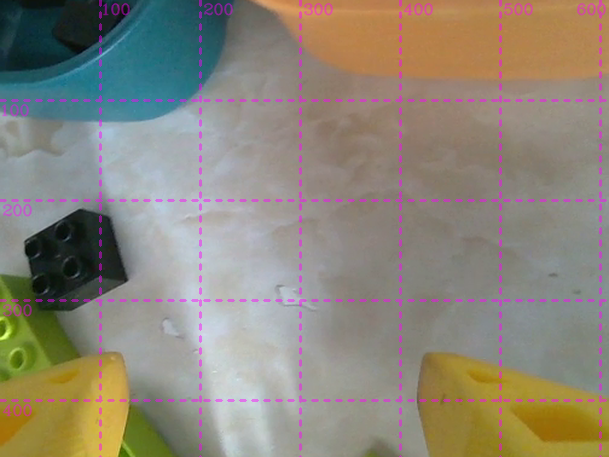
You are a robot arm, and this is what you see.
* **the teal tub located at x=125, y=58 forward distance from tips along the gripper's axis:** 9 centimeters
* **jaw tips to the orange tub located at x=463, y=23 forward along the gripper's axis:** 6 centimeters
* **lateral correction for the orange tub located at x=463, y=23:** right by 5 centimeters
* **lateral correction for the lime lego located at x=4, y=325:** left
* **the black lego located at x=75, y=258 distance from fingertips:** 12 centimeters
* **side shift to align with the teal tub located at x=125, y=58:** left by 5 centimeters
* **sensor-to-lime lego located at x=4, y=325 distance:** 19 centimeters
